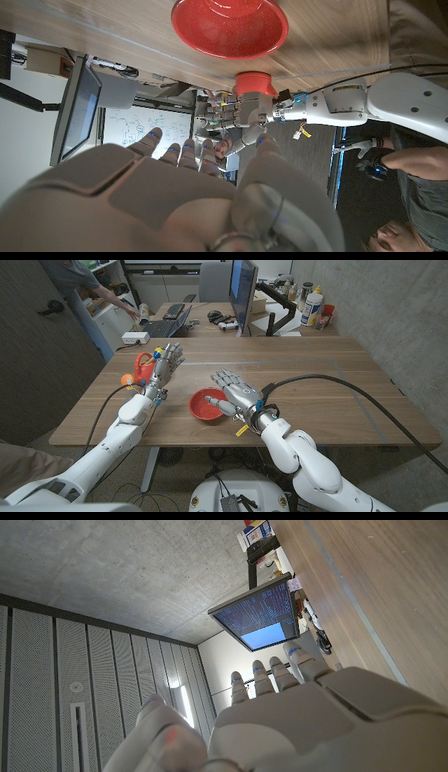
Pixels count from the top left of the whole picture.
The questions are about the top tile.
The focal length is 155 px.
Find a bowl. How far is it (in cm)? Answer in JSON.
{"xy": [229, 26], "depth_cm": 27.2}
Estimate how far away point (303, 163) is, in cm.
176.4
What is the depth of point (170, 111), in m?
2.34
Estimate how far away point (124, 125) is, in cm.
194.8
